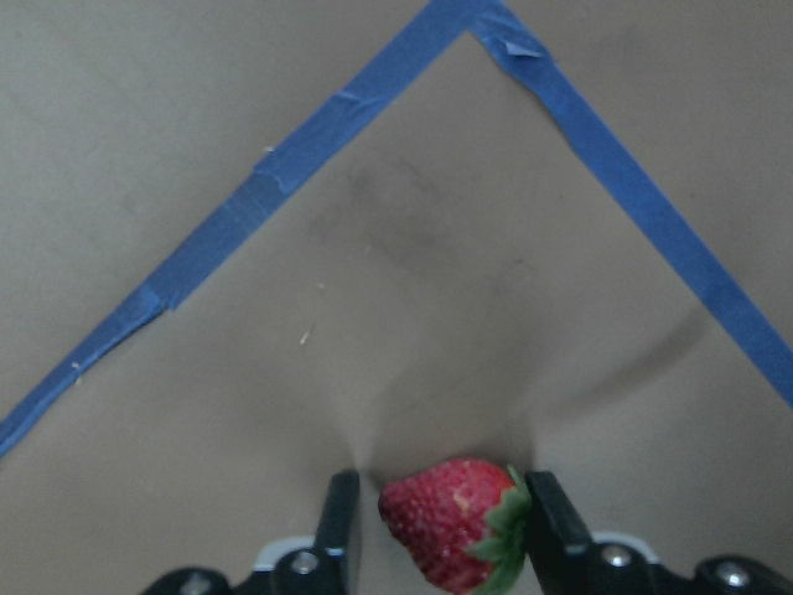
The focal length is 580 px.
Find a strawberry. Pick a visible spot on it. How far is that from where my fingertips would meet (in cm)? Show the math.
Where the fingertips would meet: at (441, 506), depth ≈ 16.0 cm
Strawberry: at (459, 513), depth ≈ 13.4 cm
Ahead = object depth − fingertip depth = 13.4 − 16.0 = -2.6 cm
Right of the fingertips ≈ 0.2 cm
Down from the fingertips ≈ -0.8 cm
Total distance = √(ahead² + right² + down²) = √((-2.6)² + 0.2² + (-0.8)²) = 2.7 cm
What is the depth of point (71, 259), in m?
0.134
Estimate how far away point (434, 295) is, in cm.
14.2
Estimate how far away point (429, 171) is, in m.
0.137
